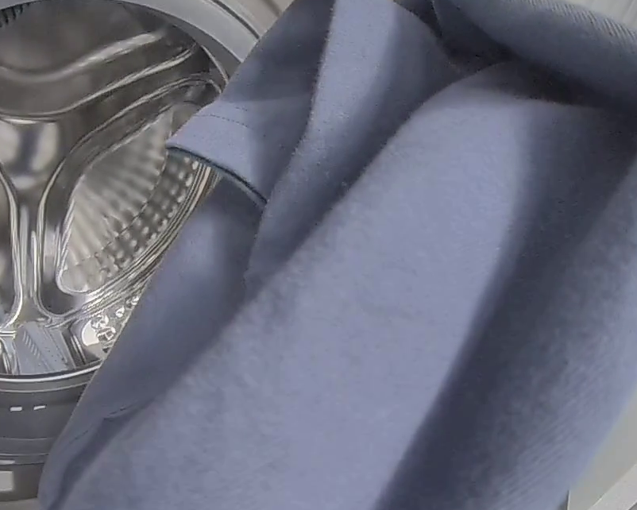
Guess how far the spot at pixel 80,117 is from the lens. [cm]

42.6 cm

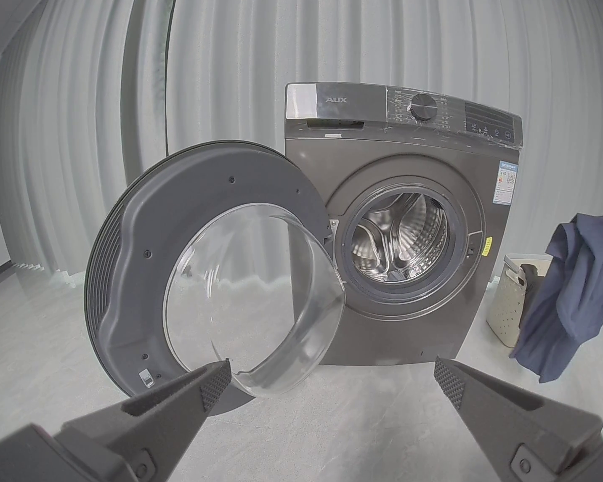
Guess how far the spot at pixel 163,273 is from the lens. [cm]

22.2 cm

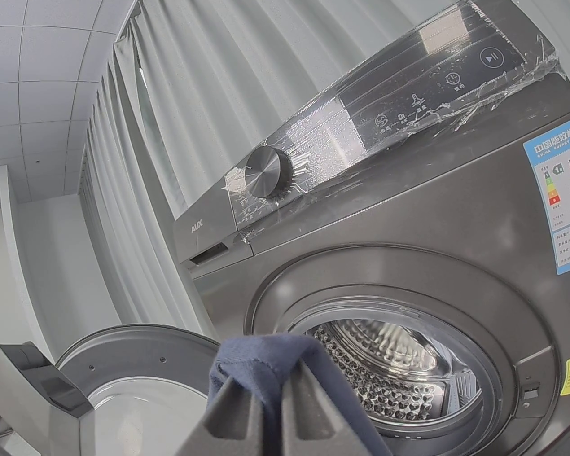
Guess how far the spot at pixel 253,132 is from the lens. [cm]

91.9 cm

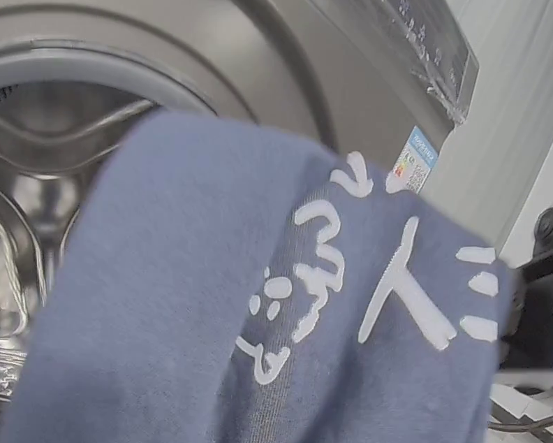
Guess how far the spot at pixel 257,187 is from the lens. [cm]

10.7 cm

